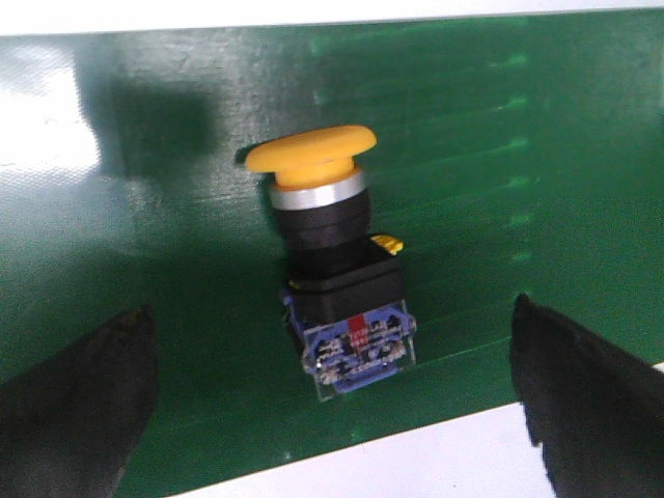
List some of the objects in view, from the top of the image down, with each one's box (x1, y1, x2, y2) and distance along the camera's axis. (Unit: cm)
green mat: [0, 10, 664, 497]; 21.3 cm
yellow push button switch: [246, 125, 377, 190]; 16.5 cm

